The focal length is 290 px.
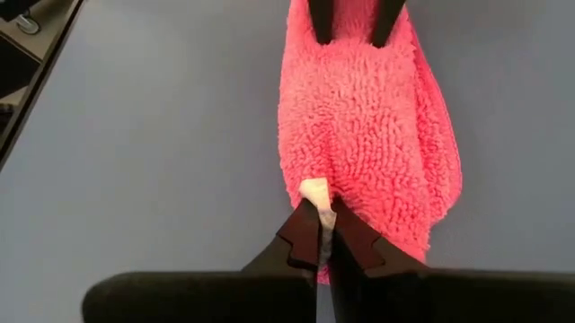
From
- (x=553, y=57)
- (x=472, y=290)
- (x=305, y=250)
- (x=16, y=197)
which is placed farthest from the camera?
(x=16, y=197)

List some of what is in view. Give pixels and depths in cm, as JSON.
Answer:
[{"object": "white tag", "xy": [314, 194], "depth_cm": 10.3}]

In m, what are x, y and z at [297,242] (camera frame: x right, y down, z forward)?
(0.002, 0.019, 0.070)

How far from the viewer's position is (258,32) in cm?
18.2

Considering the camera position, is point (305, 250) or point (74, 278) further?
point (74, 278)

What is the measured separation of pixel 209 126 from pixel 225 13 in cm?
9.0

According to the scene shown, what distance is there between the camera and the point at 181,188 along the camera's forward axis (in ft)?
0.492

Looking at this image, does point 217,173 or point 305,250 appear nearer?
point 305,250

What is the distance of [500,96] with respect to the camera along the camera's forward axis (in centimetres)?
12.6

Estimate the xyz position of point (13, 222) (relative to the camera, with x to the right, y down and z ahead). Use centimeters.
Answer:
(-16.2, 3.6, 17.0)

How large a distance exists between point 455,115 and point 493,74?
0.027 m

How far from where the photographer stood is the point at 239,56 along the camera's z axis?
0.585 feet

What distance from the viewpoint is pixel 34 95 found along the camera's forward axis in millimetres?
218

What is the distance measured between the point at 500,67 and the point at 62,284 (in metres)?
0.236

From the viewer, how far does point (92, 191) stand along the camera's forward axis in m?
0.164

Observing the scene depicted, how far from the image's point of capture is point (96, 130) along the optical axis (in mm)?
184

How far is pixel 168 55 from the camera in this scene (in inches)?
7.71

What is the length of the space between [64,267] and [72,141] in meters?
0.081
